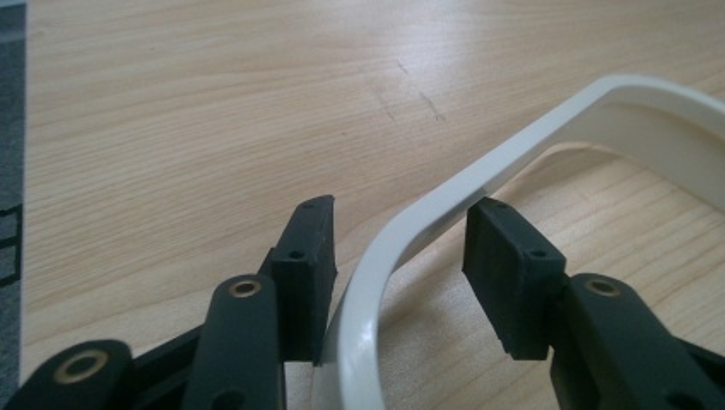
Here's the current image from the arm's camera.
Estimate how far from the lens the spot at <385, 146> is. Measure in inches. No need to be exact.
~6 inches
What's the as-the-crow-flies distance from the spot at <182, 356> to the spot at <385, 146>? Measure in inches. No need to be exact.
~5 inches
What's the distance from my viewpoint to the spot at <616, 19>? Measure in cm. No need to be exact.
~22 centimeters
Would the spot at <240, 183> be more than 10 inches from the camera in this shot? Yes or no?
No
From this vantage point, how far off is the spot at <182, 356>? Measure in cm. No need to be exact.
~6 centimeters
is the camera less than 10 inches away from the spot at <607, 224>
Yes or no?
Yes
